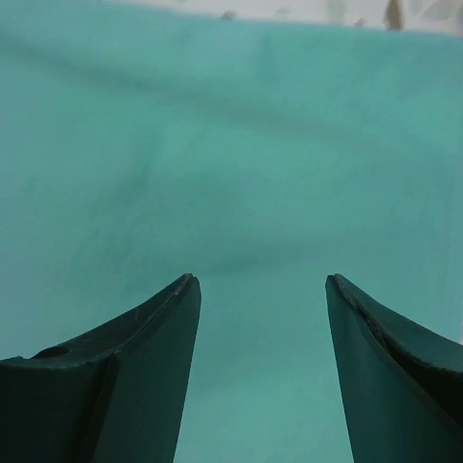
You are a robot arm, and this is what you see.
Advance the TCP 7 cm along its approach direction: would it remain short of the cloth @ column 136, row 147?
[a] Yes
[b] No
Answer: [a] Yes
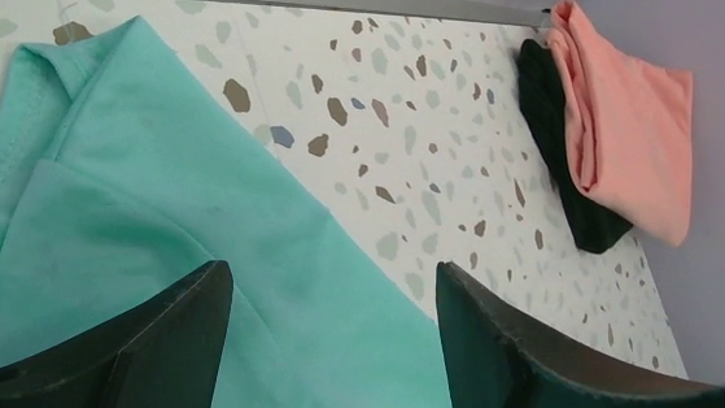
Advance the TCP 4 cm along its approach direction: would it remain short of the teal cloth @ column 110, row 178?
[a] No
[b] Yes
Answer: [b] Yes
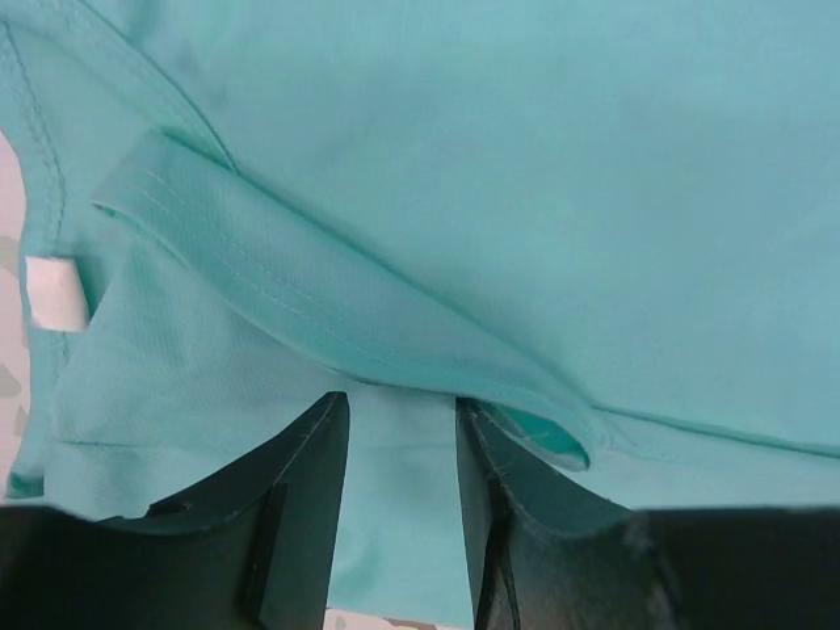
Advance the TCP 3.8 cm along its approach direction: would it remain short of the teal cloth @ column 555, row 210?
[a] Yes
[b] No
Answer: [a] Yes
